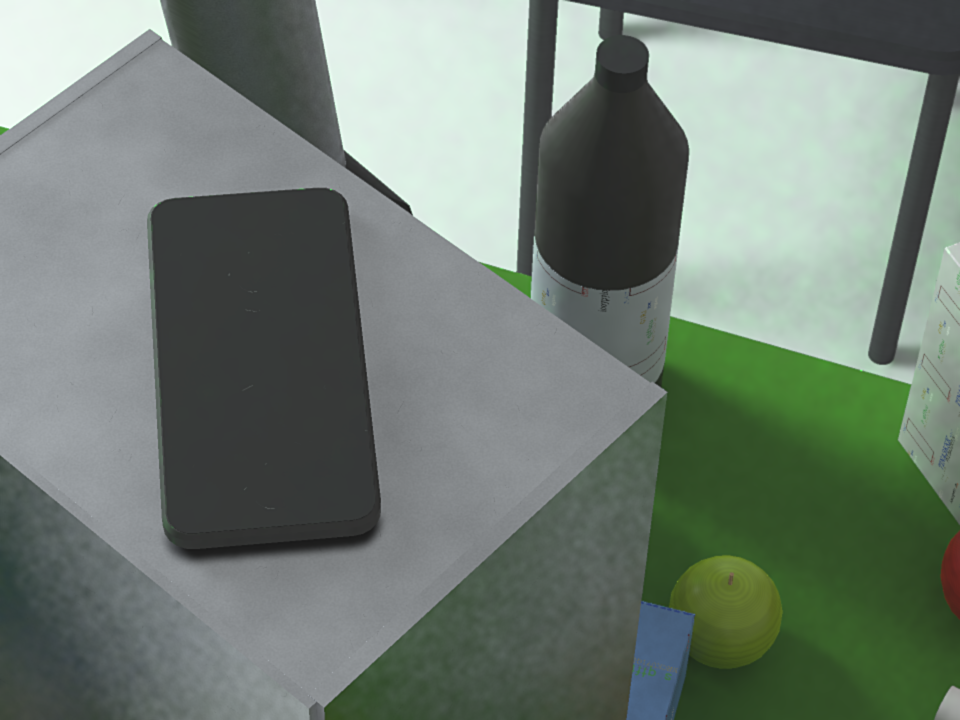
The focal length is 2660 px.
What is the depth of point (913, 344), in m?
2.79
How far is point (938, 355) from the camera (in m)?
1.62
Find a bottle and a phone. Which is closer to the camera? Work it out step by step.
Bottle: at (612, 210), depth ~ 153.5 cm
Phone: at (260, 370), depth ~ 94.6 cm
Compare the depths: 94.6 < 153.5
Answer: phone
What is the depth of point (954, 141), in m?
2.97
